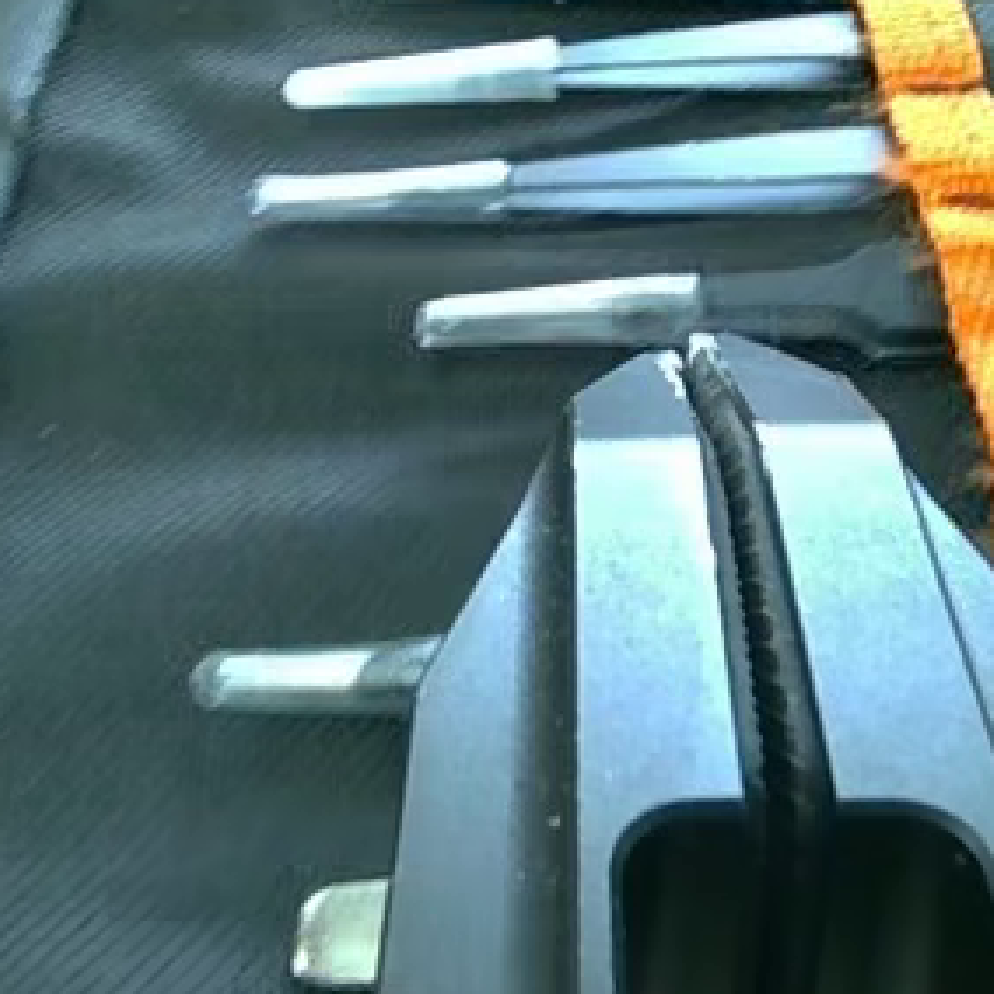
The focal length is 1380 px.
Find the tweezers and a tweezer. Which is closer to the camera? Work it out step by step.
Tweezers: at (778, 848), depth ≈ 6.0 cm
Tweezer: at (785, 173), depth ≈ 12.1 cm
Depths: 6.0 < 12.1
Closer: tweezers
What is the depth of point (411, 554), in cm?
10.3
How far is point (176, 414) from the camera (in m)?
0.113
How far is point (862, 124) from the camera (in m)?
0.125
